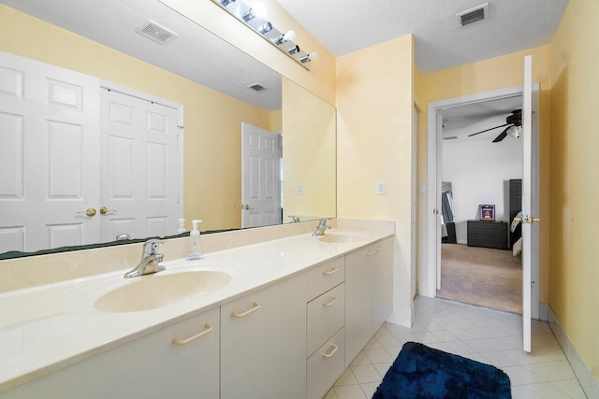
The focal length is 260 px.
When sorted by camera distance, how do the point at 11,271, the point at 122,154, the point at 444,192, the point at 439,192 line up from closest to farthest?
the point at 11,271, the point at 122,154, the point at 439,192, the point at 444,192

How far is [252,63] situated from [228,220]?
3.29 feet

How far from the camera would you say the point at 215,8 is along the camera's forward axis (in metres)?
1.41

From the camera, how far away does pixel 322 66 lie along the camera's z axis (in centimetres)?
232

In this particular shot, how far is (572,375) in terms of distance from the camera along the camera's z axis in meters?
1.53

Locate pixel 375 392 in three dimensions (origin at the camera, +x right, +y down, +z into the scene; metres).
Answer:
(0.40, 1.03, 1.38)

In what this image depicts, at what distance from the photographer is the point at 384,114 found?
2238mm

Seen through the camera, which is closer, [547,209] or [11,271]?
[11,271]

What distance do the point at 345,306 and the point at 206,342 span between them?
0.92 meters

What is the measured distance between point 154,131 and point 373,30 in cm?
188

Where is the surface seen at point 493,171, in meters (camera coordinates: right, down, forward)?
(4.11, -0.59, 5.48)

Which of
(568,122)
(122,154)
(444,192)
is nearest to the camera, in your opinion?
(122,154)

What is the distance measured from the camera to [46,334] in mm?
557

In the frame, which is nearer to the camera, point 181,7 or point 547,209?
point 181,7

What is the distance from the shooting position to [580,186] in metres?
1.50

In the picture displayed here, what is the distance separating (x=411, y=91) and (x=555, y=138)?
123cm

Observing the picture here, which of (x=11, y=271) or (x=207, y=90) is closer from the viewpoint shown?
(x=11, y=271)

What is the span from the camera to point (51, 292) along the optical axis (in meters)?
0.80

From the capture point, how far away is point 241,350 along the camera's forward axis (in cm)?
83

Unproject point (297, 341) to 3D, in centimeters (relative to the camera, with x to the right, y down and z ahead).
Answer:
(-1, 58, 106)

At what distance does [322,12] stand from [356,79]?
0.68 m

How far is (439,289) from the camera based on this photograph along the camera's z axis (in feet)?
9.55

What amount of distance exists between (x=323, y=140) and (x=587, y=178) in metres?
1.74
